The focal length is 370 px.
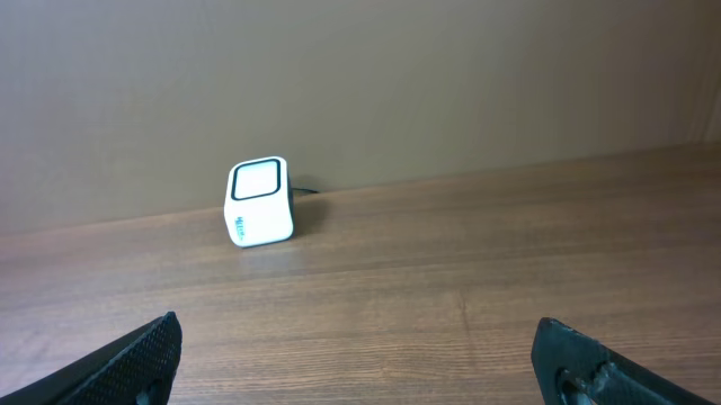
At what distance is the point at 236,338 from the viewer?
360 mm

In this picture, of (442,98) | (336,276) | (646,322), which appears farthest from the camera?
(442,98)

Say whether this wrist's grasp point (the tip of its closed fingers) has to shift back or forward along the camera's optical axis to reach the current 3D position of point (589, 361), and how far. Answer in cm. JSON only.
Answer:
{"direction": "back", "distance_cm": 2.2}

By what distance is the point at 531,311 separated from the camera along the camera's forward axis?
33.1 centimetres

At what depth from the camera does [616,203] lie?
1.532ft

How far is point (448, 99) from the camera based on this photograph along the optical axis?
1.863ft

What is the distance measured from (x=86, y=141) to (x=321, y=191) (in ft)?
1.346

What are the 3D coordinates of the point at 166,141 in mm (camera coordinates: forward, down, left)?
(614, -101, 322)

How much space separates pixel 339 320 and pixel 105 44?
539 millimetres

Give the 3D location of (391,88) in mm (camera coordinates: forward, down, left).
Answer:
(563, -174, -53)

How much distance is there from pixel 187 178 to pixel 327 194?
250mm

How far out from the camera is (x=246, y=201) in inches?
19.79

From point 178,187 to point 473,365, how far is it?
0.573 m

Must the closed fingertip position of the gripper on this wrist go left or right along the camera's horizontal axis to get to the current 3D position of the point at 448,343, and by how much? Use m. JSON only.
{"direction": "right", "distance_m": 0.079}

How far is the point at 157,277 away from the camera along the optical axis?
0.485m

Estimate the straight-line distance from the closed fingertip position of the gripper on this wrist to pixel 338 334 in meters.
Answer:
0.265

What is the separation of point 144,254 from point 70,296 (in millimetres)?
101

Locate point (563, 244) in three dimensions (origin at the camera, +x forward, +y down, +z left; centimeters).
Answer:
(40.9, 4.9, -23.2)

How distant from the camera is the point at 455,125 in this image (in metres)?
0.587

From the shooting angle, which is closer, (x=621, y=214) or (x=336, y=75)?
(x=621, y=214)

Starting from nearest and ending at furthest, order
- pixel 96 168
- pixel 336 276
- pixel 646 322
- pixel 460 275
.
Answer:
pixel 646 322
pixel 460 275
pixel 336 276
pixel 96 168

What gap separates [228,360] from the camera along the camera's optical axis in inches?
13.24

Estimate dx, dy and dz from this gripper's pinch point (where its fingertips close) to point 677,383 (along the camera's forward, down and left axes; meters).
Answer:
(0.157, 0.092, -0.222)

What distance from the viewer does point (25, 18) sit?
1.749 ft

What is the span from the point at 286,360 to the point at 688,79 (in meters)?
0.681

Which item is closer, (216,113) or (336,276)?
(336,276)
